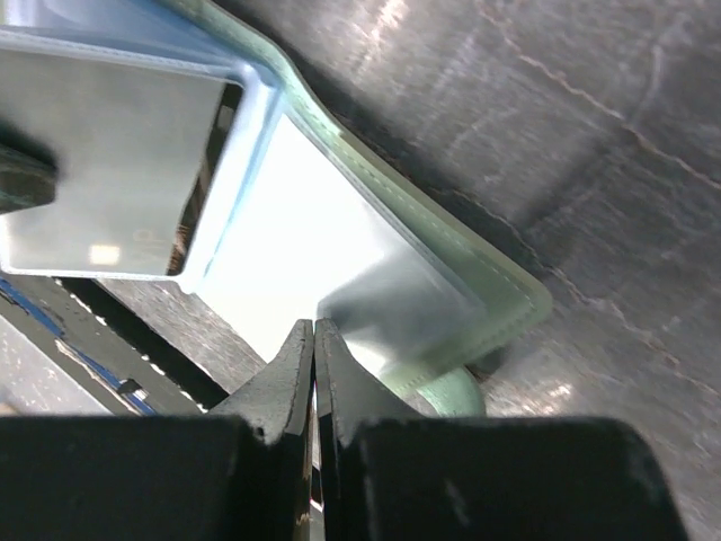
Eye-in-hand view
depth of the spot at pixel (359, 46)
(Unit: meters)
0.099 meters
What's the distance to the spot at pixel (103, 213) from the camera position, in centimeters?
13.0 centimeters
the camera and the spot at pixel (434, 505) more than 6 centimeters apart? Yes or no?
No
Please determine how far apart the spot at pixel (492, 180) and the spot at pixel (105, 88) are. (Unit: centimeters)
8.6 centimeters
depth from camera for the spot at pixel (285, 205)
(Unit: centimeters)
13.0 centimeters
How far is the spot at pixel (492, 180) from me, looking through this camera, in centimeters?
10.3 centimeters
